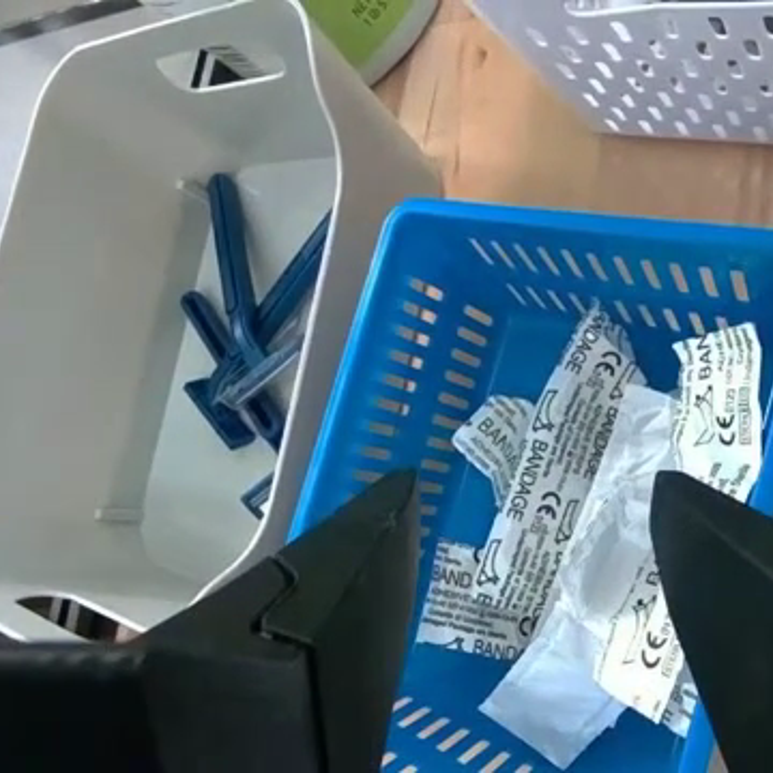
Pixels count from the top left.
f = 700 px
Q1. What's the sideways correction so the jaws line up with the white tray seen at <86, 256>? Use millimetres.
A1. Maybe 165 mm to the left.

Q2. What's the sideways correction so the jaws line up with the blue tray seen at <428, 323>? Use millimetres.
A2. Maybe 25 mm to the left.

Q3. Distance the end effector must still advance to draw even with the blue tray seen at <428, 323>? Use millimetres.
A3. Roughly 101 mm ahead of the tips.

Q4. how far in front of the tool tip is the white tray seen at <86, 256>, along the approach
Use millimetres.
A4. 178 mm forward.

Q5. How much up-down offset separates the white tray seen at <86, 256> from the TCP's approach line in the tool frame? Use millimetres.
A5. Jog 12 mm up.

